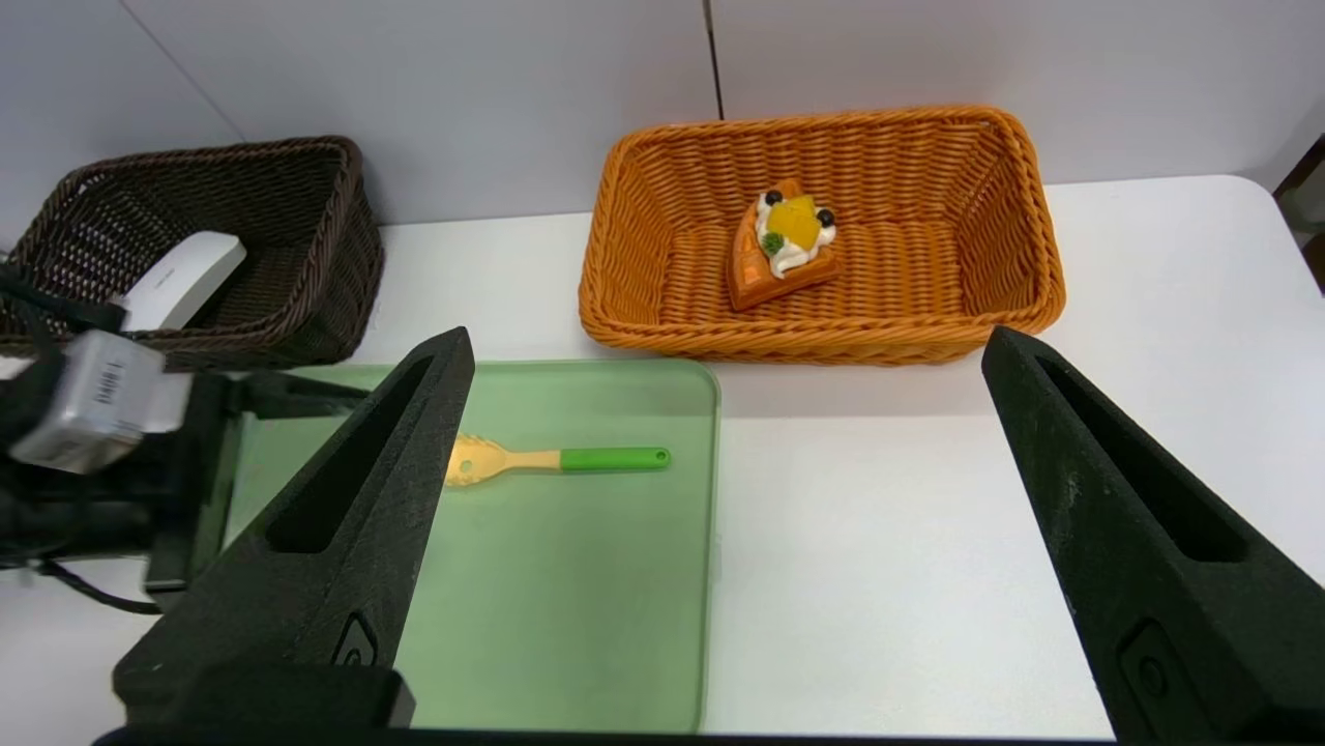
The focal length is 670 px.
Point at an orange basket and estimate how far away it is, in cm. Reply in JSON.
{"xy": [922, 174], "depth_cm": 50.2}
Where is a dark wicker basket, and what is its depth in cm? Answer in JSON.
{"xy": [273, 193], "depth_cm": 58.7}
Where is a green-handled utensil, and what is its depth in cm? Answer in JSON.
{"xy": [480, 459], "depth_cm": 48.1}
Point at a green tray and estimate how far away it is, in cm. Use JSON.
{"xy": [559, 609], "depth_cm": 42.7}
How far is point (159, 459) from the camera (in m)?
0.295
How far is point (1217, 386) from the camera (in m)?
0.430
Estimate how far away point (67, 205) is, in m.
0.581
